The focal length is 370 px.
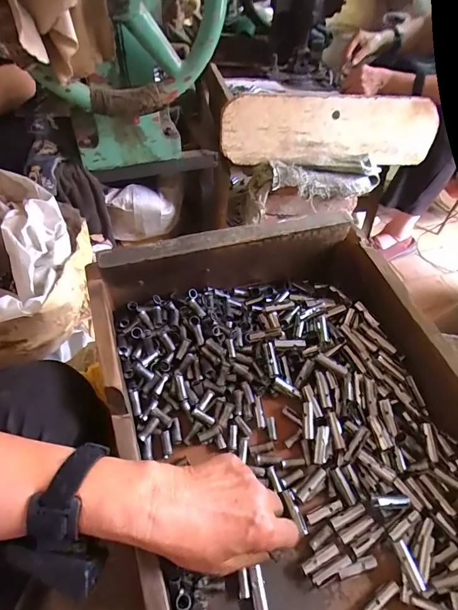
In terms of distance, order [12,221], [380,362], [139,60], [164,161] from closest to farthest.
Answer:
[380,362], [12,221], [139,60], [164,161]

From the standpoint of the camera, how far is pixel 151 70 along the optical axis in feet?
2.62

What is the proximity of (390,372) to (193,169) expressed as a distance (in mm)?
722

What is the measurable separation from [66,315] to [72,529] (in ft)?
1.18

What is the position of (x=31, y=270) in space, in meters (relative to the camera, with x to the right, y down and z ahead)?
(-0.306, -0.053, 0.578)

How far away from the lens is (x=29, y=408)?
1.086ft

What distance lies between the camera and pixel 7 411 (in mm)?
325

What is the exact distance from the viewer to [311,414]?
393 mm

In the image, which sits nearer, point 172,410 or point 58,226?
point 172,410

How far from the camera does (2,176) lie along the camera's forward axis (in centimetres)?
70.1

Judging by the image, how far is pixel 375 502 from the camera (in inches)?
13.57

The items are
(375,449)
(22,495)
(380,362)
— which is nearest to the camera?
(22,495)

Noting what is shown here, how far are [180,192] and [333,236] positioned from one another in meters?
0.68

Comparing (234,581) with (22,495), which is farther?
(234,581)

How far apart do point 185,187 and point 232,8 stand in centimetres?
181.7

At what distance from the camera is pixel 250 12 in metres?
1.79

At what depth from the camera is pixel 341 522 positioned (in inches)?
13.83

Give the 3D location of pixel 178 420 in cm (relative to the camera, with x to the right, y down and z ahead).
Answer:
(-5.3, 12.3, 39.9)

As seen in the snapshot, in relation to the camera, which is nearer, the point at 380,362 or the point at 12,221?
the point at 380,362

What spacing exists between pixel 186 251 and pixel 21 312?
0.847 ft

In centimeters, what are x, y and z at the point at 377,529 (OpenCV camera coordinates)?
(13.9, 21.0, 35.0)

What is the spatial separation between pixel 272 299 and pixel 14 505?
1.083 feet

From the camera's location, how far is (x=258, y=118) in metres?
0.88
